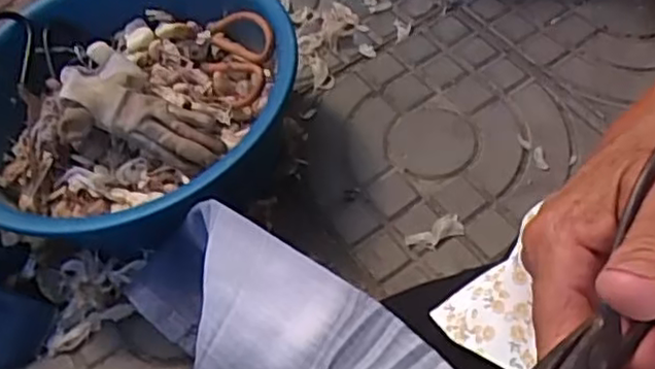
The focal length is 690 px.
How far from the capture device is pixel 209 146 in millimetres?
632

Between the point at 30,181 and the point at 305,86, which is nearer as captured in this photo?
the point at 30,181

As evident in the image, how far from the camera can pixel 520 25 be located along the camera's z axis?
30.28 inches

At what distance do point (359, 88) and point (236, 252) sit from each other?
0.362 m

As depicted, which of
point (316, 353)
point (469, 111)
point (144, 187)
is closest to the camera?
point (316, 353)

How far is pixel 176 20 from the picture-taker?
0.771 m

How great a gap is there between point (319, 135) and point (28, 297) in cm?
32.1

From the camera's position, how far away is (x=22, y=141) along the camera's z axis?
696mm

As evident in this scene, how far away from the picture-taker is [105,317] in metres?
0.672

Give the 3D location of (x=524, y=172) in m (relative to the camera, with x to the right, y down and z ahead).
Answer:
(0.200, -0.012, 0.680)

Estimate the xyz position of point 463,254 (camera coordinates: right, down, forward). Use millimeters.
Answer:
(132, 67, 654)

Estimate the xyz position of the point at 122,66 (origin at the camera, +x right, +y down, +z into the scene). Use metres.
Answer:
(-0.204, -0.119, 0.707)

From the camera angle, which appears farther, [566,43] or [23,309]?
[566,43]

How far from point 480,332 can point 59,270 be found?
0.485 meters

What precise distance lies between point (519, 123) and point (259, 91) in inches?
10.72

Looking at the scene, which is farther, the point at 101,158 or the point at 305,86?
the point at 305,86

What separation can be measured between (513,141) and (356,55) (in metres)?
0.217

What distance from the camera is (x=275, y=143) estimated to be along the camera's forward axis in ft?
2.419

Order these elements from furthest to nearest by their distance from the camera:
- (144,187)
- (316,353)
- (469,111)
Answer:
(469,111) → (144,187) → (316,353)

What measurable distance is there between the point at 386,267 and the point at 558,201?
16.86 inches

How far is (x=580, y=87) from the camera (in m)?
0.714

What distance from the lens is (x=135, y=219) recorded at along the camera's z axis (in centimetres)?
58.0

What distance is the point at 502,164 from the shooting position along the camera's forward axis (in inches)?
27.16
